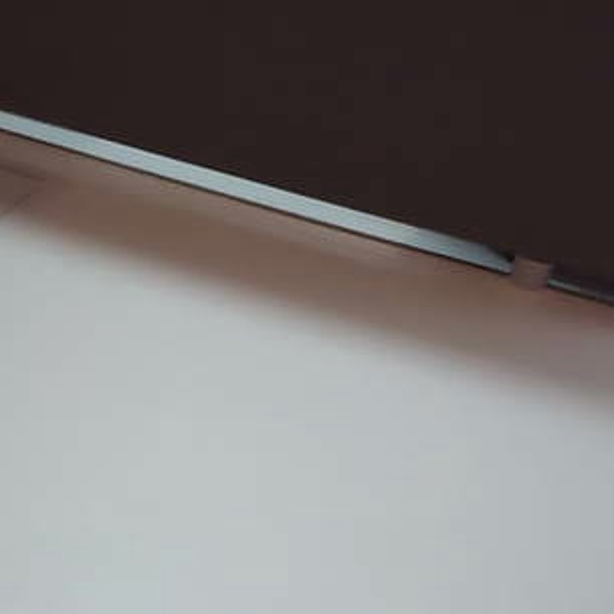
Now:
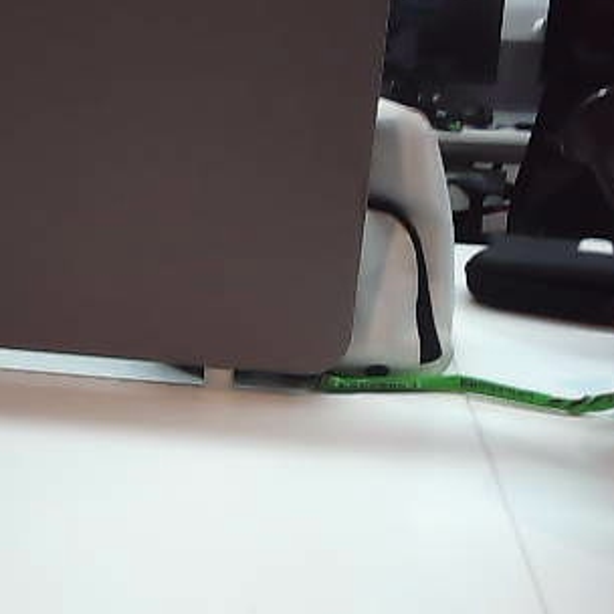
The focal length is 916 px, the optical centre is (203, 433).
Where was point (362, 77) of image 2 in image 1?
out of view
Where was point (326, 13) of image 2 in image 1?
out of view
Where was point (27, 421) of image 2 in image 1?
[287, 306]
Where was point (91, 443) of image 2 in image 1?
[364, 361]
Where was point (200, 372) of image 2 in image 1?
[510, 258]
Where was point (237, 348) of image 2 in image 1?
[571, 243]
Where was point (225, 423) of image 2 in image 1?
[534, 351]
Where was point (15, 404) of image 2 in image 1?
[274, 273]
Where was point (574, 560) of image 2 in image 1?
out of view
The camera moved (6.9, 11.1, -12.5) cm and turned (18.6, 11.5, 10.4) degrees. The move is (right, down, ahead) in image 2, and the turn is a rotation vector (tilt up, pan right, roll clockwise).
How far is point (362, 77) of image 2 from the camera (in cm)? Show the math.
Match in image 1: out of view, so can't triangulate
Depth ≈ 62.3 cm
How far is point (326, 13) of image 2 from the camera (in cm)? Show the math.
Match in image 1: out of view, so can't triangulate
Depth ≈ 61.0 cm
